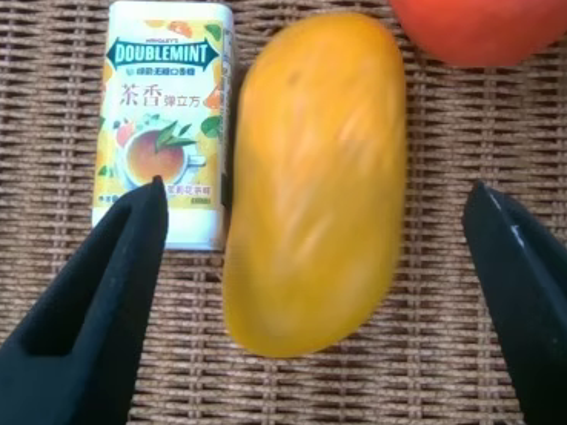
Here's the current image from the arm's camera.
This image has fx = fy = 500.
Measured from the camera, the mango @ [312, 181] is 0.152 m away.
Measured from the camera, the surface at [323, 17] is 0.166 m away.
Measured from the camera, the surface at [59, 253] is 0.197 m away.
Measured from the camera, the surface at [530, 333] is 0.094 m away.
